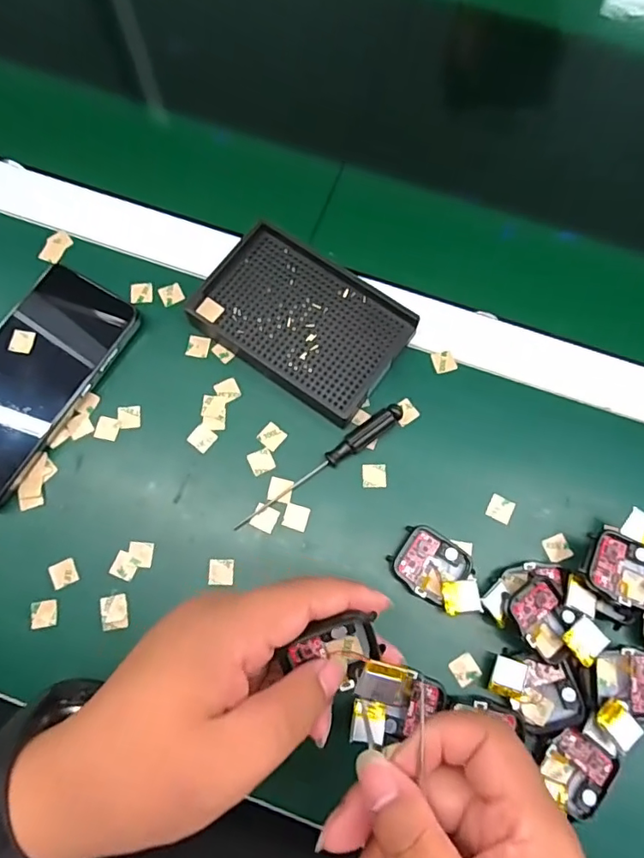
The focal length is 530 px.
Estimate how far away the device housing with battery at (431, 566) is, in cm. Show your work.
Edges: (404, 538), (472, 578)
Physical size across the view ≈ 4.9 cm
Size in pixels = √((472 − 404)² + (578 − 538)²) = 79 px
Depth = focal length × physical size ÷ size in pixels = 530 × 4.9 ÷ 79 = 32.9 cm
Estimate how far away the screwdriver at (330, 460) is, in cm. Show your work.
Edges: (235, 530), (401, 406)
Physical size across the view ≈ 13.6 cm
Size in pixels = √((401 − 235)² + (530 − 406)²) = 207 px
Depth = focal length × physical size ÷ size in pixels = 530 × 13.6 ÷ 207 = 34.8 cm
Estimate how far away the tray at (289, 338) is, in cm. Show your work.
Edges: (221, 261), (386, 373)
Physical size across the view ≈ 13.9 cm
Size in pixels = √((386 − 221)² + (373 − 261)²) = 199 px
Depth = focal length × physical size ÷ size in pixels = 530 × 13.9 ÷ 199 = 37.0 cm
